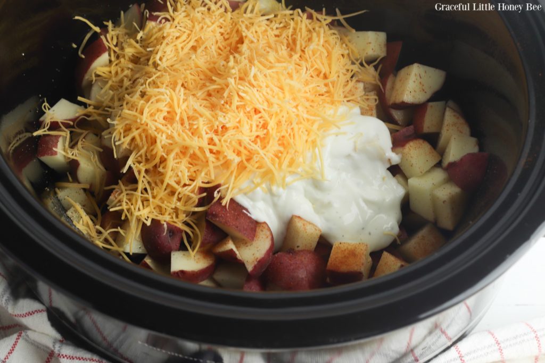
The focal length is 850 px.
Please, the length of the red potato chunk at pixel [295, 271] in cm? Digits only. 3.0
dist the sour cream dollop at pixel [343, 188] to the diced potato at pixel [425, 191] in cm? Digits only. 4.3
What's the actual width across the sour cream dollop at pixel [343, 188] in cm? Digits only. 8.1
